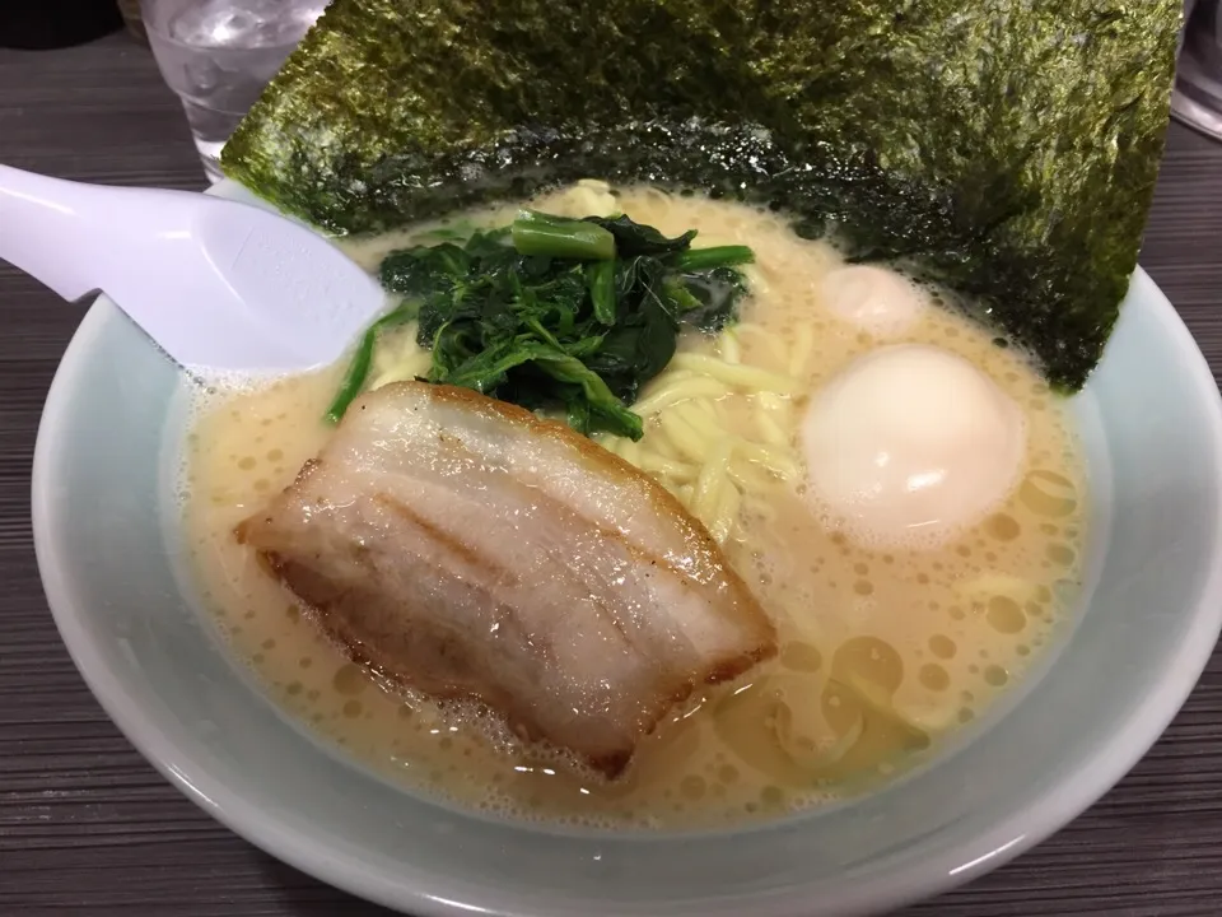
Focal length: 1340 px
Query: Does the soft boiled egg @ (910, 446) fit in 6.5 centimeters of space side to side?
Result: yes
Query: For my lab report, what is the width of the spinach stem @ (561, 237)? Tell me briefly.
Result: The true width of the spinach stem @ (561, 237) is 0.9 centimeters.
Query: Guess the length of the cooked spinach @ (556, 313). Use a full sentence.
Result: A ruler laid along the cooked spinach @ (556, 313) would read about 8.5 centimeters.
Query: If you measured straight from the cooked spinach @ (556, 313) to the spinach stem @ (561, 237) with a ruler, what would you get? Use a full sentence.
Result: The actual distance between the cooked spinach @ (556, 313) and the spinach stem @ (561, 237) is close to 1.8 centimeters.
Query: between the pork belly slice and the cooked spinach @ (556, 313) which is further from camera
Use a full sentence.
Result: Measured from the camera, the farther of the pork belly slice and the cooked spinach @ (556, 313) is the cooked spinach.
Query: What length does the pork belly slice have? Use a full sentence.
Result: Measured end to end, the pork belly slice is approximately 8.9 centimeters.
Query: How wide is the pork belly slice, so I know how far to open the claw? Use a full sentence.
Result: Side to side, the width of the pork belly slice is about 5.2 centimeters.
